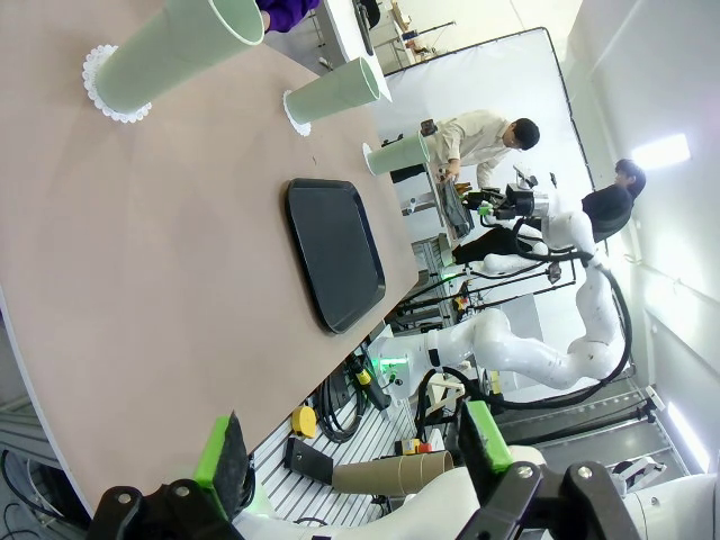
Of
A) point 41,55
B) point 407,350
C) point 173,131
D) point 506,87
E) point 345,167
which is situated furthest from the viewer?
point 506,87

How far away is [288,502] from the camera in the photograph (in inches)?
26.55

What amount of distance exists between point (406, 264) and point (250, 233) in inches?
31.59

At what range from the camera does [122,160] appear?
33.1 cm

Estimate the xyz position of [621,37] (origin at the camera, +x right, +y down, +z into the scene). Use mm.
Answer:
(2755, -2479, 3004)

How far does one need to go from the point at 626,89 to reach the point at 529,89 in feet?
4.153

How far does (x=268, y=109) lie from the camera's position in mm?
662

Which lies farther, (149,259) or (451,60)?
(451,60)

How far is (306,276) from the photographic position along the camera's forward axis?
0.639 m

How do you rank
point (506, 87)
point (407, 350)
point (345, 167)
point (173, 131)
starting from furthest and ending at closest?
point (506, 87) > point (407, 350) > point (345, 167) > point (173, 131)

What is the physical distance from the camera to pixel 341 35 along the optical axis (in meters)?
1.294

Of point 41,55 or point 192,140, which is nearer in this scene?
point 41,55

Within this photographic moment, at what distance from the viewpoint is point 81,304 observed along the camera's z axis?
0.267 m

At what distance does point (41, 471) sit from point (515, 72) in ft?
13.699

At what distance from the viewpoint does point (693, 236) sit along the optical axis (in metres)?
2.806

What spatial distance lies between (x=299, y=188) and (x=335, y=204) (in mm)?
156

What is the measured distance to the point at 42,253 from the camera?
0.785 feet

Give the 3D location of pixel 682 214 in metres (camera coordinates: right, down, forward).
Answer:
(3.095, -0.611, 2.918)

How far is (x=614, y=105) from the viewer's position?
11.966 ft

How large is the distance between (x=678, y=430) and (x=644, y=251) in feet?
6.733

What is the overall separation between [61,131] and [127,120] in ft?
0.289

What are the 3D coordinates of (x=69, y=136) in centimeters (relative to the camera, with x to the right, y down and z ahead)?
(-24.1, -12.1, 27.3)
